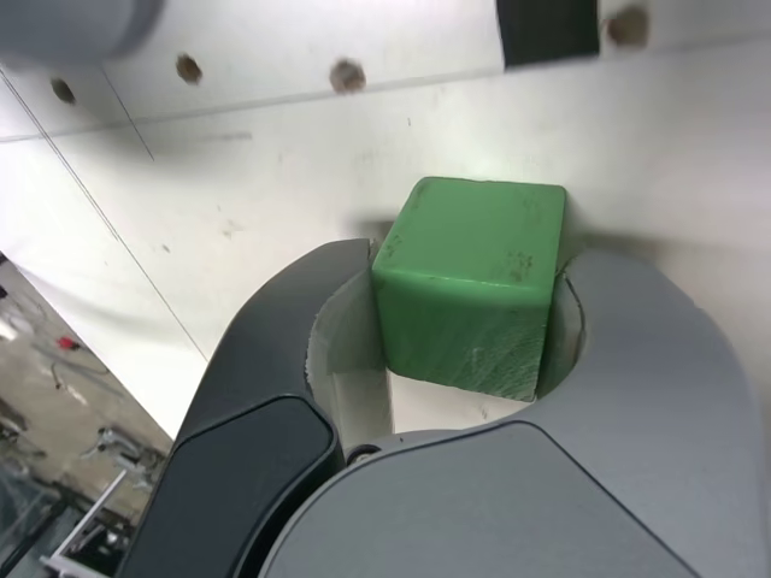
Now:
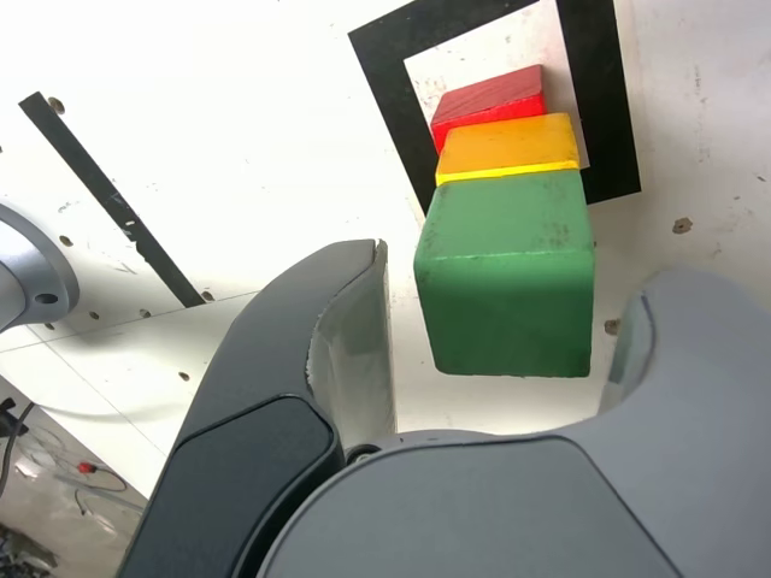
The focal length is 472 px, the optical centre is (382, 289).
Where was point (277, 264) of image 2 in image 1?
out of view
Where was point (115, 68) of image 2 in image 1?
out of view
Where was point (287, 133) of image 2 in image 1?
out of view
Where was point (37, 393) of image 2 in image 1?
[22, 247]
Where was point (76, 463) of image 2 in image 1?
[56, 336]
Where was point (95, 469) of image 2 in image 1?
[77, 346]
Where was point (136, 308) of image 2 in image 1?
[329, 58]
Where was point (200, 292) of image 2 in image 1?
[614, 6]
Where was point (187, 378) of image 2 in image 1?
hidden
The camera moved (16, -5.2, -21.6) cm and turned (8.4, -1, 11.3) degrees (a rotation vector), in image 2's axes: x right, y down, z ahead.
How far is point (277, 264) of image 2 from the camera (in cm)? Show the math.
In image 1: out of view, so can't triangulate
Depth by eye ≈ 28.4 cm
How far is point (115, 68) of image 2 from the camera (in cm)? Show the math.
In image 1: out of view, so can't triangulate
Depth by eye ≈ 23.0 cm
